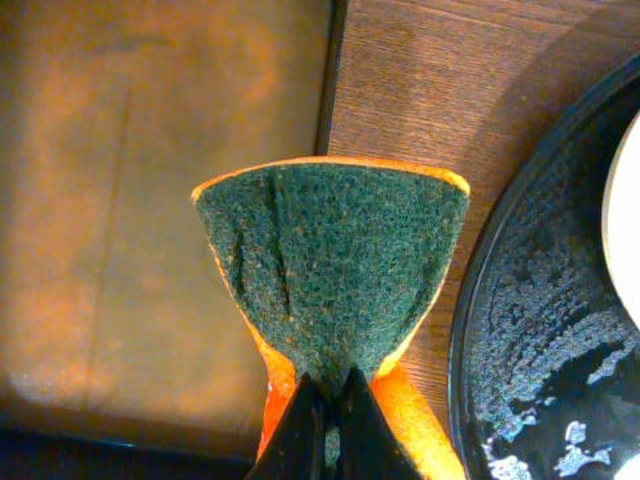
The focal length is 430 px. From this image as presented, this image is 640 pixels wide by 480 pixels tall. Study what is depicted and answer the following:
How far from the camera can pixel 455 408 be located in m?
0.229

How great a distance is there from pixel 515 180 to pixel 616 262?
0.200ft

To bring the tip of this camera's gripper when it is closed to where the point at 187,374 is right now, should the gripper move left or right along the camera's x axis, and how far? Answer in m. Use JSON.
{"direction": "left", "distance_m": 0.074}

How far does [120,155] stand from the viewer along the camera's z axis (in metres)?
0.225

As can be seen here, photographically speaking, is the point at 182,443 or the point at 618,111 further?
the point at 182,443

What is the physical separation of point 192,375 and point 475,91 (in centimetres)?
21.0

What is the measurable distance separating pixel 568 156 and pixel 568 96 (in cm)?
3.1

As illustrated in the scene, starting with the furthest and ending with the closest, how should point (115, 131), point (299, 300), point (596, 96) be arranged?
point (115, 131)
point (596, 96)
point (299, 300)

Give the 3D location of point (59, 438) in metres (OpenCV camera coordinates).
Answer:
(-0.141, 0.107, 0.238)

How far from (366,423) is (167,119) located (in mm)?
196

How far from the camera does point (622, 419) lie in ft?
0.740

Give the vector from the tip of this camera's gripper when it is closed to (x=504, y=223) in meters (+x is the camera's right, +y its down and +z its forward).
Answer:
(0.091, -0.042, 0.121)

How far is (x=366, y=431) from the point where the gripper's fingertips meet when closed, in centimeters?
2.8

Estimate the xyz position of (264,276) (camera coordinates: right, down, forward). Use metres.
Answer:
(-0.011, 0.008, 0.092)

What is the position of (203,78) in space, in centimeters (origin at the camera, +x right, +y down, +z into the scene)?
(-5.8, -8.1, 21.9)

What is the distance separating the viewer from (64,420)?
24.0cm

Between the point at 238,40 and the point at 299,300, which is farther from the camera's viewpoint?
the point at 238,40

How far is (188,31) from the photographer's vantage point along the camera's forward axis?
217 millimetres

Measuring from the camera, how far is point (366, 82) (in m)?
0.218

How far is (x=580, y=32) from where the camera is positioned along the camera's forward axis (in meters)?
0.210

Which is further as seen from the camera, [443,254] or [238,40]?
[238,40]

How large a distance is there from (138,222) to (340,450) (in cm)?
18.8

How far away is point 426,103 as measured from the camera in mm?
218

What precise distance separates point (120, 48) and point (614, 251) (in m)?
0.261

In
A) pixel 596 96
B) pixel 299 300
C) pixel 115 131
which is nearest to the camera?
pixel 299 300

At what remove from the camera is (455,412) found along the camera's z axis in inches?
9.03

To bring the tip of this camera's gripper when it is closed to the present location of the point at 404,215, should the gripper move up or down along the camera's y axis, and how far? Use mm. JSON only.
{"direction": "up", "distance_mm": 39}
